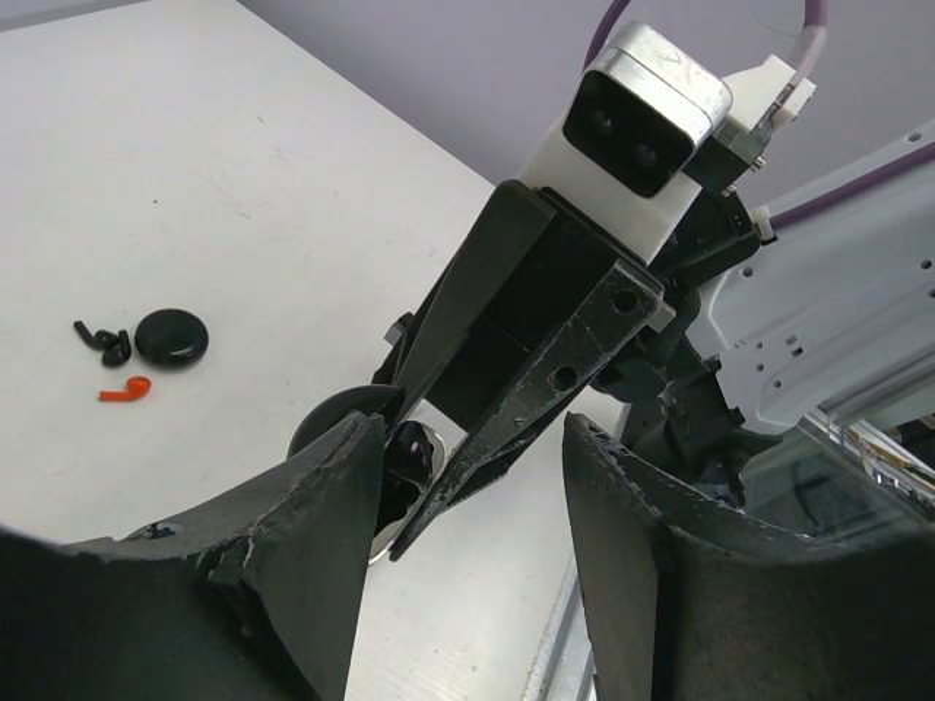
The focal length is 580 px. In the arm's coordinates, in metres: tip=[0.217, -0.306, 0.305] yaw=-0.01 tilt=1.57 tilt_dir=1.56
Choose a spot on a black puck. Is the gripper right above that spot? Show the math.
Black puck: pixel (170, 336)
Spot straight below the gripper: (425, 478)
Offset right in the image ~ -0.127 m
Offset up in the image ~ 0.193 m
Image right, in the arm's axes = (cos(yaw), sin(yaw)) = (cos(-0.01), sin(-0.01)) = (1.000, -0.010)
Image up, in the arm's axes = (-sin(yaw), cos(yaw)) = (0.010, 1.000)
Move = offset right * image right + offset up * image up = -0.127 * (1.000, -0.010) + 0.193 * (0.010, 1.000) = (-0.125, 0.194) m
Target = tip + move = (0.217, -0.306) + (-0.125, 0.194) = (0.092, -0.112) m
Distance to move = sqrt((-0.125)**2 + 0.194**2) = 0.231 m
Lined up (within 0.02 m)? 0.231 >= 0.02, so no
